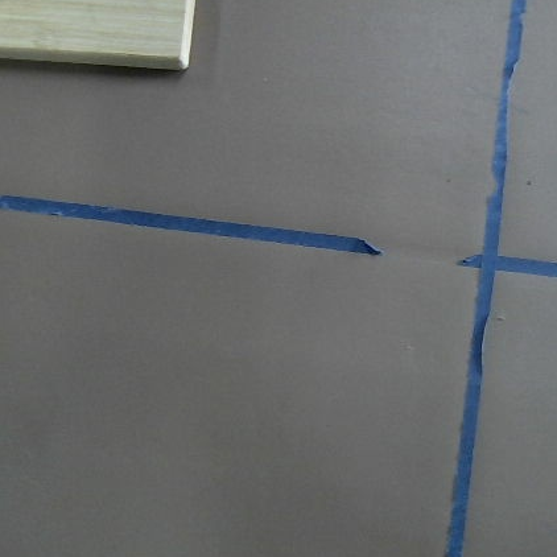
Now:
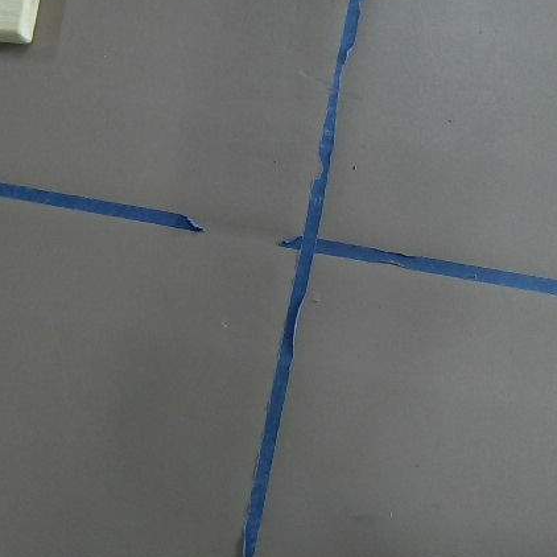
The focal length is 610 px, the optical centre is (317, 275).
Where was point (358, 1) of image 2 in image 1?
[519, 15]
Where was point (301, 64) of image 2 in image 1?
[467, 79]
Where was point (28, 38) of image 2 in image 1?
[186, 64]
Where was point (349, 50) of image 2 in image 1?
[515, 64]
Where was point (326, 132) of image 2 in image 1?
[498, 148]
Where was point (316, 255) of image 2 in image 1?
[497, 272]
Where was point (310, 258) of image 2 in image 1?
[492, 275]
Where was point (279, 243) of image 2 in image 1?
[458, 262]
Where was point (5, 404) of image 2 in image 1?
[192, 441]
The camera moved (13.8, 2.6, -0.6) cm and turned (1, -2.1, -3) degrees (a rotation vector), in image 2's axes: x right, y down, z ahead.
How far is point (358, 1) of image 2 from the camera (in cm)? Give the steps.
In image 1: (519, 15)
Lens distortion: small
Corrected for the turn = (519, 15) rotated by (-1, 2.1, 3) degrees = (556, 36)
Parallax in x = 556 − 358 = 198 px
Pixels from centre = 556 − 317 = 239 px
Depth = (focal length × move right − pixels from centre × move ahead) ÷ parallax = (610 × 13.8 − 239 × (-0.6)) ÷ 198 = (8418 − (-143.4)) ÷ 198 = 8561.4 ÷ 198 = 43.2 cm
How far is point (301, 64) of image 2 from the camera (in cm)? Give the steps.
In image 1: (467, 79)
Lens distortion: small
Corrected for the turn = (467, 79) rotated by (-1, 2.1, 3) degrees = (500, 97)
Parallax in x = 500 − 301 = 199 px
Pixels from centre = 500 − 317 = 183 px
Depth = (focal length × move right − pixels from centre × move ahead) ÷ parallax = (610 × 13.8 − 183 × (-0.6)) ÷ 199 = (8418 − (-109.8)) ÷ 199 = 8527.8 ÷ 199 = 42.9 cm
